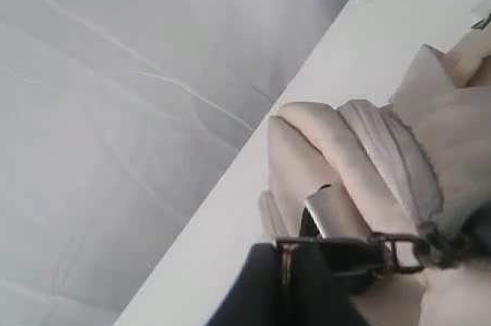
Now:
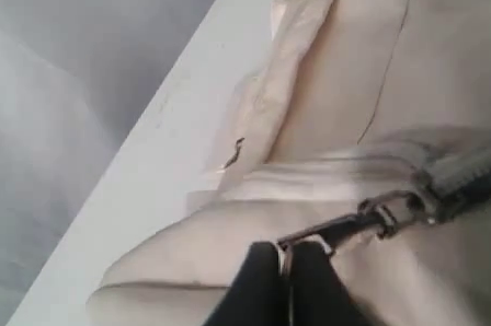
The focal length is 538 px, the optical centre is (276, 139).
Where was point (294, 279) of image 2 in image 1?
on the gripper
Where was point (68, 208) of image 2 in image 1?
[281, 77]
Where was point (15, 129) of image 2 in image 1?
[245, 0]
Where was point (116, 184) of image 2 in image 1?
[326, 54]
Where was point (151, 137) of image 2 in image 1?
[361, 12]
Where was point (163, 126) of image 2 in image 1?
[373, 1]
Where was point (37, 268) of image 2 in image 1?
[254, 126]
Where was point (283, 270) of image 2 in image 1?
on the gripper
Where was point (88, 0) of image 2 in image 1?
out of view
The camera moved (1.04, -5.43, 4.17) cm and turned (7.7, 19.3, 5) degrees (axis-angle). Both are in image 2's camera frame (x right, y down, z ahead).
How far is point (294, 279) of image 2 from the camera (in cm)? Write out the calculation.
Same point in image 1: it moves with the camera, so can't triangulate
Estimated depth ~ 9.9 cm
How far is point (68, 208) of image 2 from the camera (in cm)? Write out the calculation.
Same point in image 1: (281, 77)
Lens distortion: small
Corrected for the turn = (281, 77) rotated by (-7.7, -19.3, -5) degrees = (91, 157)
Disparity in y = 157 - 208 = -51 px
Pixels from centre = 157 - 139 = 18 px
Depth = (focal length * move down - pixels from centre * move ahead) / disparity = (538 * (-5.43) - 18 * 4.17) / (-51) = (-2921.34 - 75.06) / (-51) = -2996.4 / (-51) = 58.8 cm
